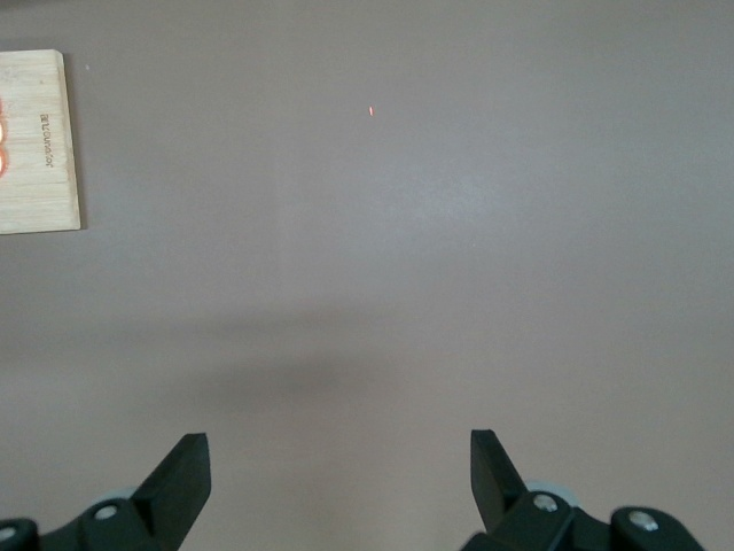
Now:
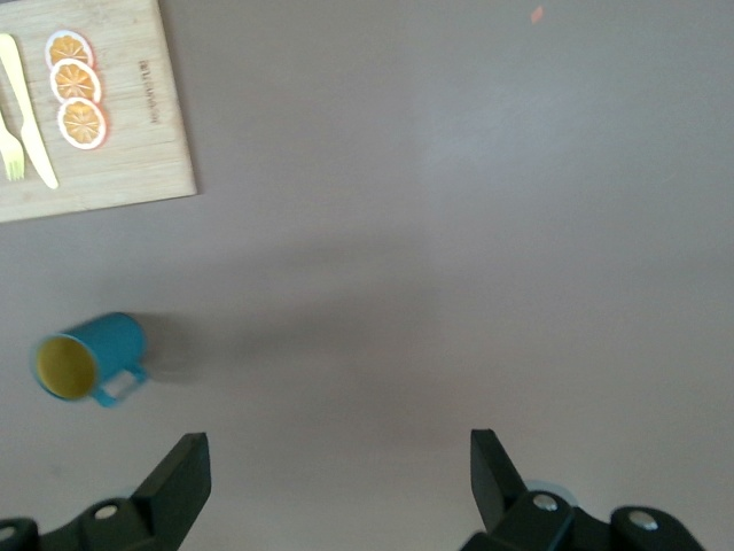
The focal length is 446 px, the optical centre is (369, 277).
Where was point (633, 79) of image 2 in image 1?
[443, 167]
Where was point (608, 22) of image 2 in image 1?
[423, 123]
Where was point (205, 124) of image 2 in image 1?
[95, 171]
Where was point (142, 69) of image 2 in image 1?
[43, 121]
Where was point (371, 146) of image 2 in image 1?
[234, 201]
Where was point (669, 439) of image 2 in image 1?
hidden
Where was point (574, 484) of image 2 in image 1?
[400, 510]
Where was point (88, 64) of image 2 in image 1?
out of view
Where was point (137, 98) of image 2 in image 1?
[35, 143]
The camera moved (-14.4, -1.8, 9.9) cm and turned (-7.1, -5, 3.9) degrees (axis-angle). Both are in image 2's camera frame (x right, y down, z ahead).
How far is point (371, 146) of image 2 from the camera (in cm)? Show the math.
Match in image 1: (234, 201)
Lens distortion: small
With the camera's turn undone = (234, 201) rotated by (7.1, 5, -3.9) degrees = (266, 153)
Shift in x = 266 - 371 = -105 px
Pixels from centre = 266 - 369 = -103 px
Depth = (focal length × move right - pixels from centre × move ahead) / shift = (446 × (-14.4) - (-103) × 9.9) / (-105) = (-6422.4 - (-1019.7)) / (-105) = -5402.7 / (-105) = 51.5 cm
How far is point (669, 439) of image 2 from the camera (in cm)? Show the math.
Match in image 1: hidden, so can't triangulate
Depth by eye ≈ 55.0 cm
